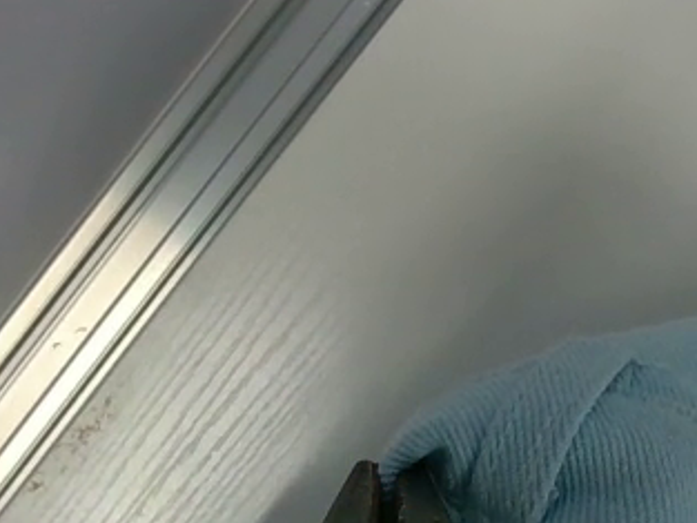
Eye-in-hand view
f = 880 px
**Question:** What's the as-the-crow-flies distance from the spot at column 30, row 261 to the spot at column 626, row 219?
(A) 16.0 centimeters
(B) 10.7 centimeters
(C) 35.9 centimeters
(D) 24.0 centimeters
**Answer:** (D)

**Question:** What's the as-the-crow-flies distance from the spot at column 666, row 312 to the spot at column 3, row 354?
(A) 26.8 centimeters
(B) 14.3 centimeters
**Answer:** (A)

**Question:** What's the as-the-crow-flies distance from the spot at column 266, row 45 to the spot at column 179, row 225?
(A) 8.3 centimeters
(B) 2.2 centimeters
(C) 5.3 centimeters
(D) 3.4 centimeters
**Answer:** (A)

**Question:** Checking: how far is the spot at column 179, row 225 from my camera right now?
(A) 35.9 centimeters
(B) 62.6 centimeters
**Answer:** (A)

